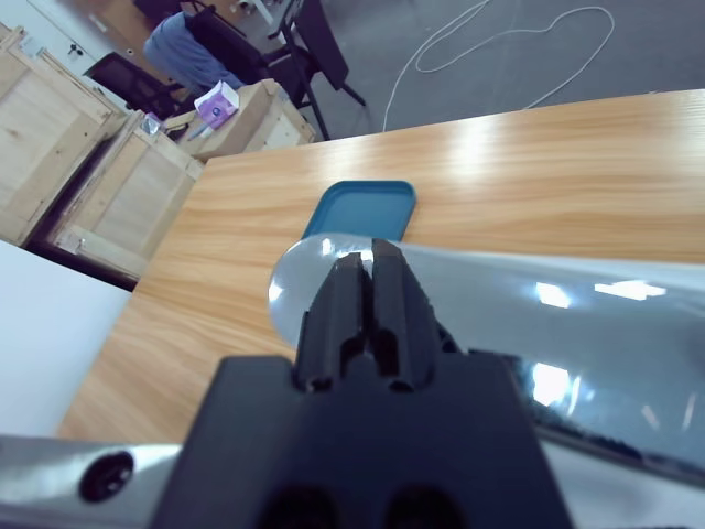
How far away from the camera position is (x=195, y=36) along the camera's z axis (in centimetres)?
119.5

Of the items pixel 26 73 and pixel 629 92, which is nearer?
pixel 26 73

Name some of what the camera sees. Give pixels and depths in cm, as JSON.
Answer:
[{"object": "blue tray", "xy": [359, 211], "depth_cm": 48.6}, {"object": "seated person", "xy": [187, 50], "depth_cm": 121.7}]

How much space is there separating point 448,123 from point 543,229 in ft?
0.759

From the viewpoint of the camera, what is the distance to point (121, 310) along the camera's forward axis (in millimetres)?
775

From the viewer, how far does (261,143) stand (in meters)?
1.243

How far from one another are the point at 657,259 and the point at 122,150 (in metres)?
1.135

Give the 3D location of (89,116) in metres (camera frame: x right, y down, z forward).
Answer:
(-0.699, -0.421, 0.822)

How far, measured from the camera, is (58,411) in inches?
27.03

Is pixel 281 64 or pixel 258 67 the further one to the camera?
pixel 281 64

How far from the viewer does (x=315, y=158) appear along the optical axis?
606 mm

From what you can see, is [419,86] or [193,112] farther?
[419,86]

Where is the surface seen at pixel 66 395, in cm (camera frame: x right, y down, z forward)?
(-64.3, 25.0, 69.7)

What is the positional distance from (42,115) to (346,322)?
107.7 centimetres

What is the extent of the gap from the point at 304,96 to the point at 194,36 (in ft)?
1.679

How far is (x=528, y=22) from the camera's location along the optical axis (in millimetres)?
1629

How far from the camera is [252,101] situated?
1.180 metres

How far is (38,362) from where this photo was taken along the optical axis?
0.654 m
